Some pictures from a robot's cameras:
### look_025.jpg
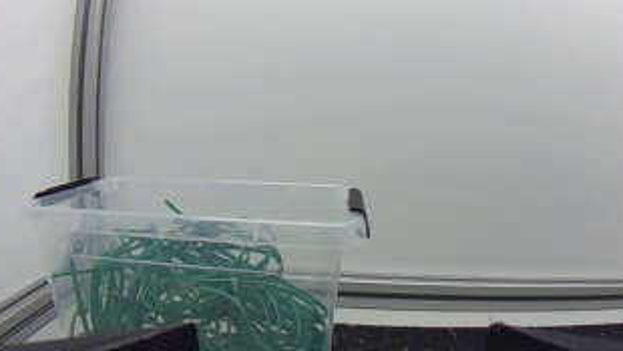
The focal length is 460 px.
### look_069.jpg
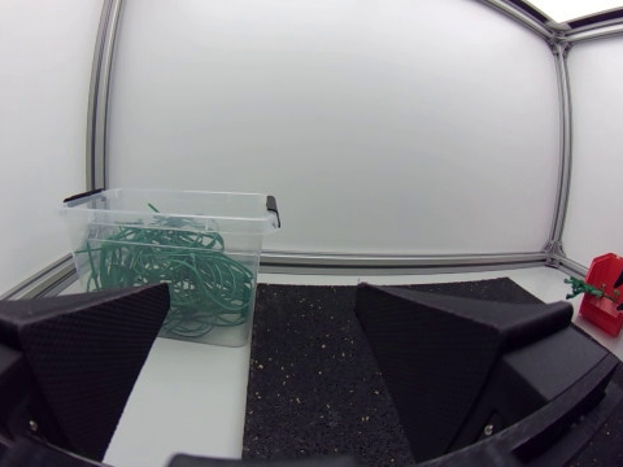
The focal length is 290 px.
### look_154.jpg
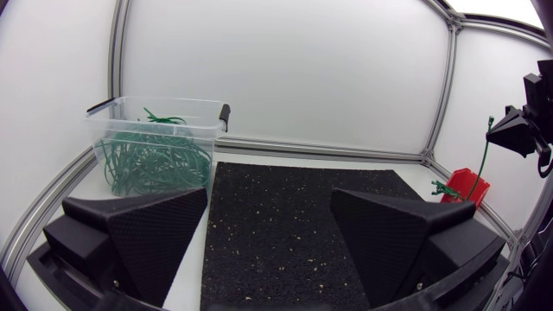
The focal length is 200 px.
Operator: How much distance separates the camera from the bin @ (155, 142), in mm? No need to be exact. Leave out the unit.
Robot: 267
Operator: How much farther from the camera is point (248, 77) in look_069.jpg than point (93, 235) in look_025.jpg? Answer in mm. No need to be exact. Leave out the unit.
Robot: 218
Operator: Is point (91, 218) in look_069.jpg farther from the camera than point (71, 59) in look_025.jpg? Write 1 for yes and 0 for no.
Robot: 0
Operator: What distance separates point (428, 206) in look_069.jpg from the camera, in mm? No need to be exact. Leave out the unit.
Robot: 678
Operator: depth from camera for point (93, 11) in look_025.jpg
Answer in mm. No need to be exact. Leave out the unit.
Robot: 573
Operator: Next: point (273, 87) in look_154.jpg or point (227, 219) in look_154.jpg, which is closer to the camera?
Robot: point (227, 219) in look_154.jpg
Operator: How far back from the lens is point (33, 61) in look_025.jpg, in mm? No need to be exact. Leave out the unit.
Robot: 492
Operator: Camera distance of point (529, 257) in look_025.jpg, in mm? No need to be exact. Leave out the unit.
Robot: 613
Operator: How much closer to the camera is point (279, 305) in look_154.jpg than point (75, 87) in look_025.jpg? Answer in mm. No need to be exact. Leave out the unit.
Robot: 397
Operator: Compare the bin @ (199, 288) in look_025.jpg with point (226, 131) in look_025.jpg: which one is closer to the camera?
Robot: bin @ (199, 288) in look_025.jpg
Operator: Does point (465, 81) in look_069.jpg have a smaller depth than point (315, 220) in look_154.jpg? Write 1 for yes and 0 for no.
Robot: 0
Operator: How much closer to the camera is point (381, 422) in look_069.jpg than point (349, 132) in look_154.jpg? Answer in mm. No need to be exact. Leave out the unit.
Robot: 441
